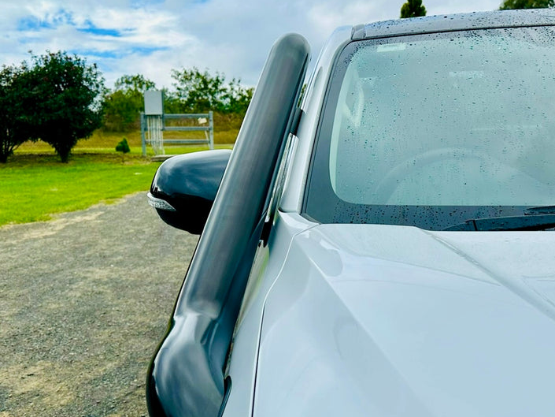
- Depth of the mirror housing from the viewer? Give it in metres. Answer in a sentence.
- The mirror housing is at a depth of 1.68 meters.
